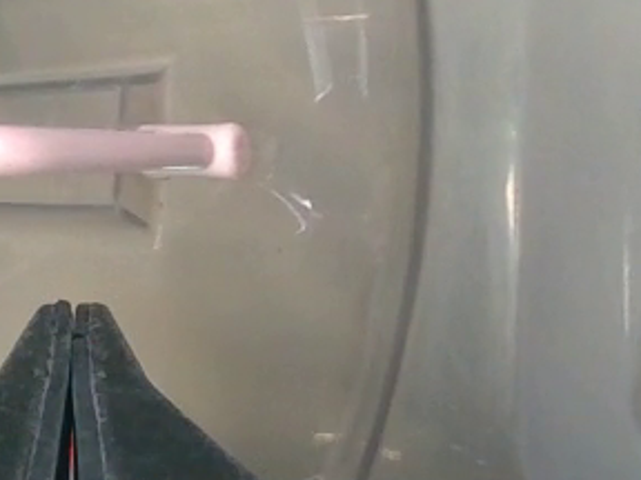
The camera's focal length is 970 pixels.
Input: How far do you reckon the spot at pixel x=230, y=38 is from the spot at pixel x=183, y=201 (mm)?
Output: 28 millimeters.
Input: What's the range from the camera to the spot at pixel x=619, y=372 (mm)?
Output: 131 millimeters.
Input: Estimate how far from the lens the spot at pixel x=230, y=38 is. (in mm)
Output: 157 millimeters.
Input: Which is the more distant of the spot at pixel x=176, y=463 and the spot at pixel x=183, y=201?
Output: The spot at pixel x=183, y=201.
